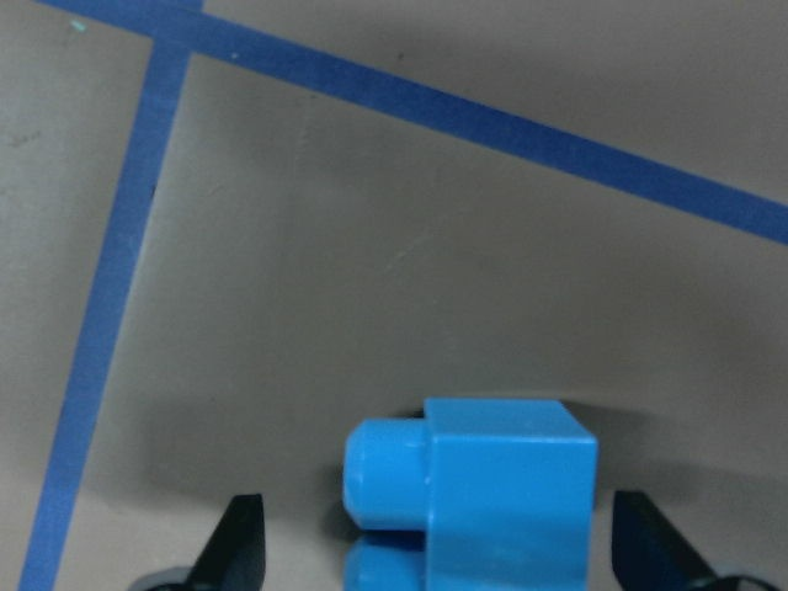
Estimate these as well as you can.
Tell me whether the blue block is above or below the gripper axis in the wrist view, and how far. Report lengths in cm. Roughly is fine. 2 up
